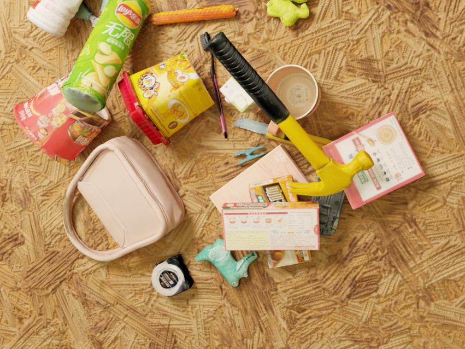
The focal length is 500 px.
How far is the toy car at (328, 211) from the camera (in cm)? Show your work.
Edge pixels: (329, 195), (329, 236)
True span ~ 6.9 cm
Span in the image = 236 - 195 = 41 px
Depth = focal length * true span / span in the image = 500 * 6.9 / 41 = 84.1 cm
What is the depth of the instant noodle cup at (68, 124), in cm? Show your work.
Edge pixels: (16, 104), (74, 160)
True span ~ 14.0 cm
Span in the image = sqrt((74 - 16)**2 + (160 - 104)**2) = 81 px
Depth = focal length * true span / span in the image = 500 * 14.0 / 81 = 86.4 cm
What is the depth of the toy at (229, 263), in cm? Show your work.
Edge pixels: (204, 247), (247, 277)
True span ~ 9.2 cm
Span in the image = sqrt((247 - 204)**2 + (277 - 247)**2) = 52 px
Depth = focal length * true span / span in the image = 500 * 9.2 / 52 = 88.5 cm
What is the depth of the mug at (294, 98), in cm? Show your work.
Edge pixels: (278, 67), (278, 135)
True span ~ 10.8 cm
Span in the image = 135 - 67 = 68 px
Depth = focal length * true span / span in the image = 500 * 10.8 / 68 = 79.4 cm
